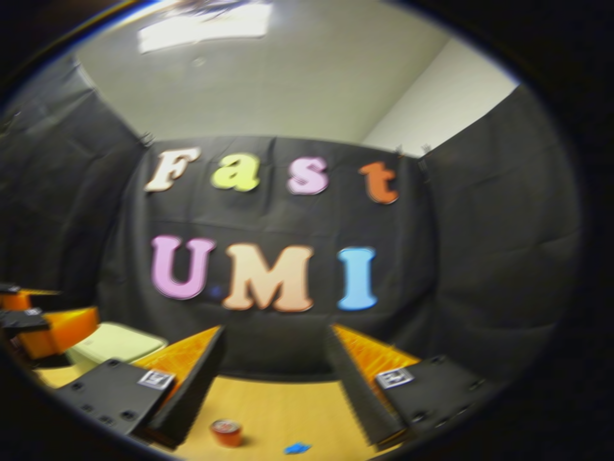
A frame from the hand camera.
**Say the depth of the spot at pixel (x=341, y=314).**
32.3 inches

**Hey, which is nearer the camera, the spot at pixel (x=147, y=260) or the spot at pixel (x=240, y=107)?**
The spot at pixel (x=147, y=260)

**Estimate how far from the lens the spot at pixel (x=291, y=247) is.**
35.8 inches

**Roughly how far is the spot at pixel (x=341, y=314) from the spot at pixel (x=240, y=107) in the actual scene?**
109.2 inches

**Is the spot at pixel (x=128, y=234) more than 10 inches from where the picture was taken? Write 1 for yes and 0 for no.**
1

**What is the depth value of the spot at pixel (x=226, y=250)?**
33.7 inches

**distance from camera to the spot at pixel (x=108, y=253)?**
28.2 inches

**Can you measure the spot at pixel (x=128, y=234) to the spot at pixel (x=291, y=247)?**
32.7 inches

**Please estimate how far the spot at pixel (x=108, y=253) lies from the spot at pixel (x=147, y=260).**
11.6 inches

